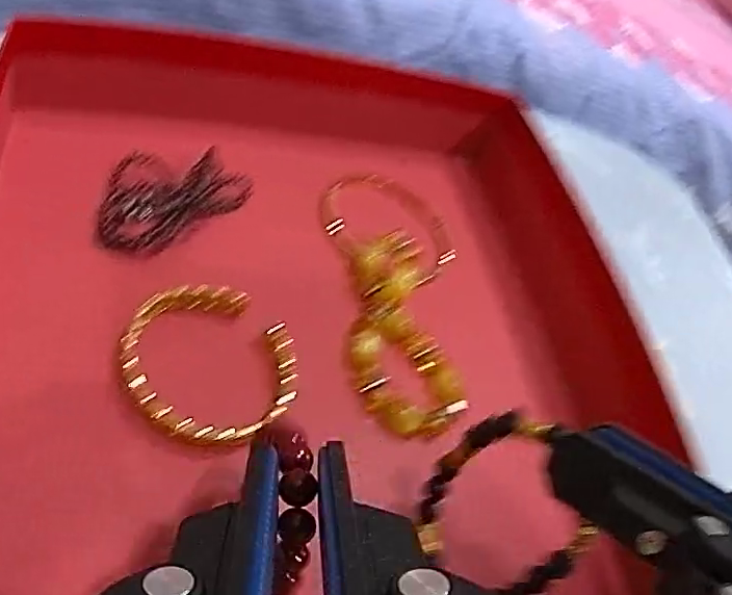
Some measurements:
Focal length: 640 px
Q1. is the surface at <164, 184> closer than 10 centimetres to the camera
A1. No

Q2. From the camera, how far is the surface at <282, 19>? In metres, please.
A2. 0.35

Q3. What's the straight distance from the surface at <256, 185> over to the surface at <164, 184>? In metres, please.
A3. 0.04

